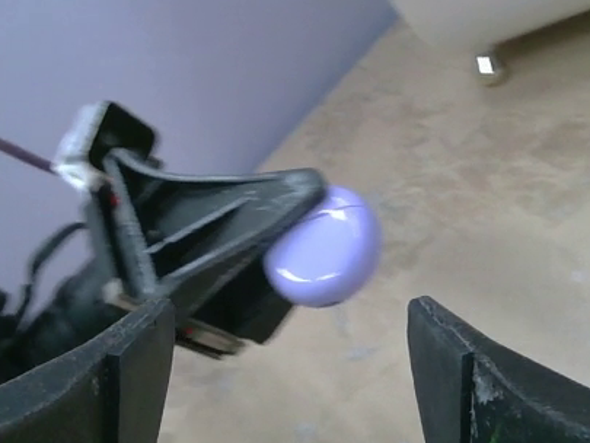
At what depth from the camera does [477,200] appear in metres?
0.444

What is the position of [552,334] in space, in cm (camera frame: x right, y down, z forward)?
(15.4, 6.7, 33.7)

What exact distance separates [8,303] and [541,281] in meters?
0.310

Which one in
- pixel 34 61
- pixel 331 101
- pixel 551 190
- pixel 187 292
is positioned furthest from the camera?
pixel 331 101

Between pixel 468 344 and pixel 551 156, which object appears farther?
pixel 551 156

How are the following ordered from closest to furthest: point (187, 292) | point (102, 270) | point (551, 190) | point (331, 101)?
1. point (187, 292)
2. point (102, 270)
3. point (551, 190)
4. point (331, 101)

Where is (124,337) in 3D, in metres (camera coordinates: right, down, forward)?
(-0.033, 0.023, 0.111)

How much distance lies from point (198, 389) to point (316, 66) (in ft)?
1.401

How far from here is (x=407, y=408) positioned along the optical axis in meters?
0.366

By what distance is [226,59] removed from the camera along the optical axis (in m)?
0.680

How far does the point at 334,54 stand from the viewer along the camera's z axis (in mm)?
736

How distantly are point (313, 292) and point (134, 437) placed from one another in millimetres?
114

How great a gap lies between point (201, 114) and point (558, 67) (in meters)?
0.391

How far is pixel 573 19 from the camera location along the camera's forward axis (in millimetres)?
508

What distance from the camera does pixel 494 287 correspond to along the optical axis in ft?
1.255

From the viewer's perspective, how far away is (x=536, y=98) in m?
0.474

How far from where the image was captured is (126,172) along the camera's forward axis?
27.9 cm

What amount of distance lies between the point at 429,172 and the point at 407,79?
0.530 ft

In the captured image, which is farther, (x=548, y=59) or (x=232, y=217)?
(x=548, y=59)

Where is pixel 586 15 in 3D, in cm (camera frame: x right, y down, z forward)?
(25.2, -17.8, 49.9)

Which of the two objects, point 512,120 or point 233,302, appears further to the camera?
point 512,120

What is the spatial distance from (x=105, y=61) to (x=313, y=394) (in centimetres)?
42.4

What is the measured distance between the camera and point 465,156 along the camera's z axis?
19.04 inches
